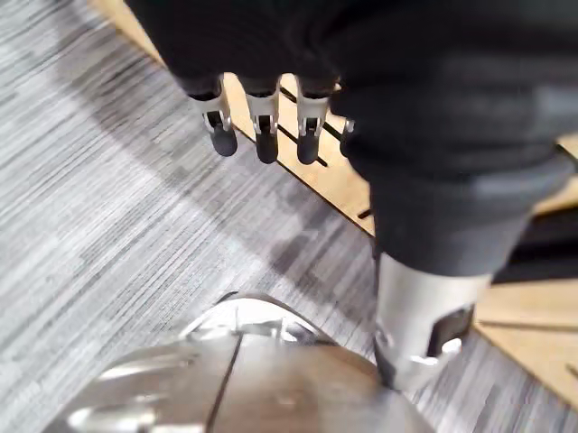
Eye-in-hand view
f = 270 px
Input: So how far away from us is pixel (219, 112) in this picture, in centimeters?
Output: 14.5 centimeters
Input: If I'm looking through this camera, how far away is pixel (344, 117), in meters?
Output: 0.066 meters
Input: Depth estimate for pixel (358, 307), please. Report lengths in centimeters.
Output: 64.1 centimeters
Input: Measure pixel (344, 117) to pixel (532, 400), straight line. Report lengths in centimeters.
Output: 100.9 centimeters
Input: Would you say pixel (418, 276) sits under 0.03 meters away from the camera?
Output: No
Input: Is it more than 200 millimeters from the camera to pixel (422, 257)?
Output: No
